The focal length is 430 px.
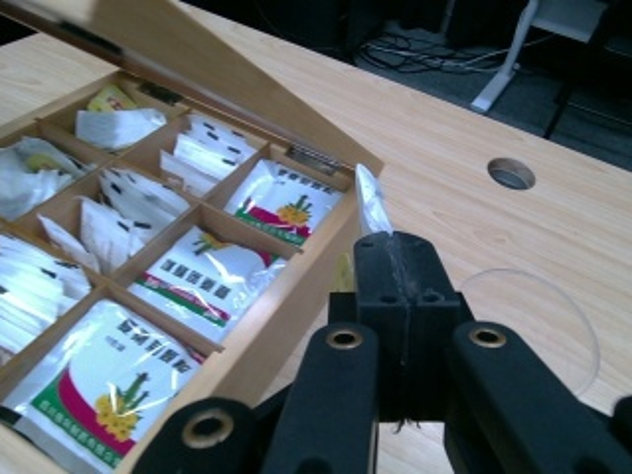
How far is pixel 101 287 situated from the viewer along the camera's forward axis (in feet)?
0.730

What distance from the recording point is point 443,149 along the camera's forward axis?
0.434 m

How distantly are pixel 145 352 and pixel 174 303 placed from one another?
0.030 metres

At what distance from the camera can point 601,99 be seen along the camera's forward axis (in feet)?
6.006

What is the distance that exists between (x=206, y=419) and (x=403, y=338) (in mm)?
37

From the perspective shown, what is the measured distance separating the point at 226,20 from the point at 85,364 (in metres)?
0.517

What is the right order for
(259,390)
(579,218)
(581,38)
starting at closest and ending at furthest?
(259,390), (579,218), (581,38)

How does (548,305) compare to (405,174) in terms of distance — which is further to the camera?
(405,174)

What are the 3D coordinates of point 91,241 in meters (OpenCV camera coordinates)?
(-0.132, 0.003, 0.267)

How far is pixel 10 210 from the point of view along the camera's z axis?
0.267 metres

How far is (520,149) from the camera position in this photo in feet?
1.456

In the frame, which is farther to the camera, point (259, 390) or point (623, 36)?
point (623, 36)

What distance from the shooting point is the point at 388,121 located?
0.459m

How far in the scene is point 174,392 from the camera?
19.4 cm

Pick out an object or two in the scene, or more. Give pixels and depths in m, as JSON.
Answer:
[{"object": "packets", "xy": [216, 275], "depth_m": 0.235}]

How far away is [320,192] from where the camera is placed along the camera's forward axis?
0.914 ft

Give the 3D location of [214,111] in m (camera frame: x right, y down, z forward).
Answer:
(-0.073, -0.092, 0.321)

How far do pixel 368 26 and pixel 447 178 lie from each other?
1.735m
